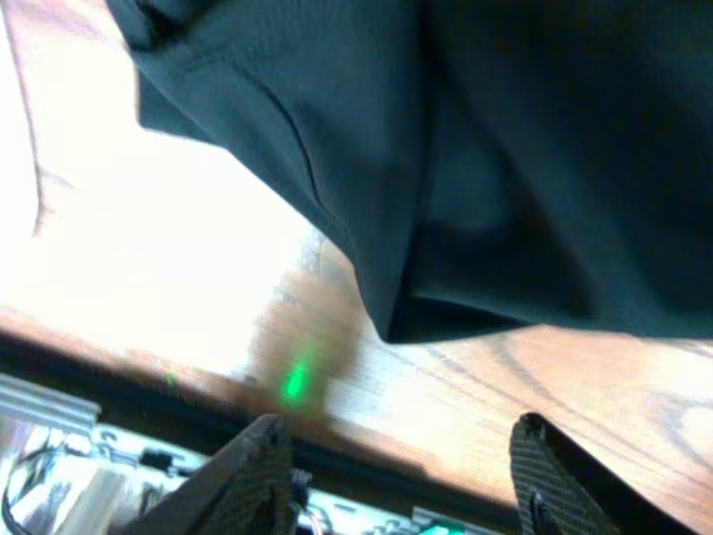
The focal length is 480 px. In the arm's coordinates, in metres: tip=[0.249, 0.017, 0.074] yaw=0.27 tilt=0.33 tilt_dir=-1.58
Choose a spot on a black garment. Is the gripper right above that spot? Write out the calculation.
Black garment: pixel (581, 164)
Where the gripper would land: (423, 200)
Error right in the picture ≈ 0.046 m
Error up in the picture ≈ 0.015 m
Picture right, in the arm's axes = (cos(yaw), sin(yaw)) = (cos(0.27), sin(0.27)) = (0.964, 0.267)
Picture up, in the arm's axes = (-sin(yaw), cos(yaw)) = (-0.267, 0.964)
Move = error right × picture right + error up × picture up = 0.046 × (0.964, 0.267) + 0.015 × (-0.267, 0.964) = (0.040, 0.027) m
Target = tip + move = (0.249, 0.017) + (0.040, 0.027) = (0.289, 0.044) m
Distance to move = √(0.040² + 0.027²) = 0.048 m
Lined up (within 0.02 m)? 0.048 ≥ 0.02, so no
